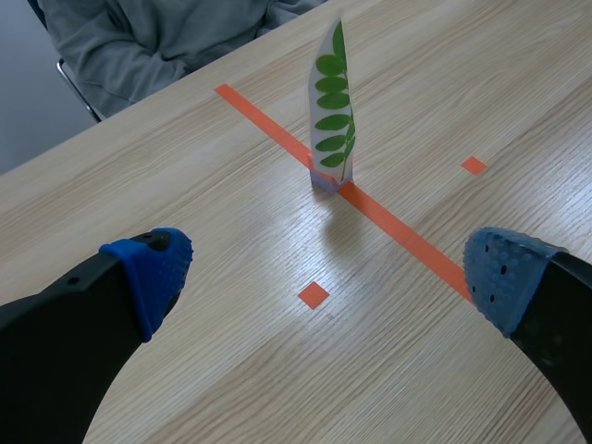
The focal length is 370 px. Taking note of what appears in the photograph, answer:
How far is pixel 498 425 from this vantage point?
0.801 ft

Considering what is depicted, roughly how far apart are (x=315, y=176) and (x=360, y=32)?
276mm

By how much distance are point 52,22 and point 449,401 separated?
0.768 m

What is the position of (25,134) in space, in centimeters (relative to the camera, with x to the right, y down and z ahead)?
(-62.4, -21.6, 82.1)

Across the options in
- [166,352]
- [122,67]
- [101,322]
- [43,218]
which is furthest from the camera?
[122,67]

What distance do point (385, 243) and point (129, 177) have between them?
29.4 cm

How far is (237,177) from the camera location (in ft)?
1.292

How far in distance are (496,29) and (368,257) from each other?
0.377 meters

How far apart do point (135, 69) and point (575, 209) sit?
66.7 centimetres

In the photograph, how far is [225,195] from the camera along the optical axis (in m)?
0.382

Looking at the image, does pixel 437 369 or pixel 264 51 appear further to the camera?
pixel 264 51

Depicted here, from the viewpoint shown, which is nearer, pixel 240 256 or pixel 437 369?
pixel 437 369

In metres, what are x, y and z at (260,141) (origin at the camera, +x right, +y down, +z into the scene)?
(-0.044, -0.100, 0.417)

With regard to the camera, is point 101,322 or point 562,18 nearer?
point 101,322

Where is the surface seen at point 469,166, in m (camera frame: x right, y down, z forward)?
(0.170, -0.063, 0.362)

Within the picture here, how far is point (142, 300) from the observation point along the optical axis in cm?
9.2

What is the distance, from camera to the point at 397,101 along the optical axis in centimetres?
42.3

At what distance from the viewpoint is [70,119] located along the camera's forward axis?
0.865m

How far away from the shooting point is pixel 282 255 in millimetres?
336

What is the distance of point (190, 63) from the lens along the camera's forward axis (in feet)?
2.203

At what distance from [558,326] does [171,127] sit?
1.488ft

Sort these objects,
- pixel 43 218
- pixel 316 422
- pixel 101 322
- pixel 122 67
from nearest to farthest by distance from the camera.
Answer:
1. pixel 101 322
2. pixel 316 422
3. pixel 43 218
4. pixel 122 67

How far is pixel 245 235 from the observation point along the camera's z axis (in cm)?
35.2
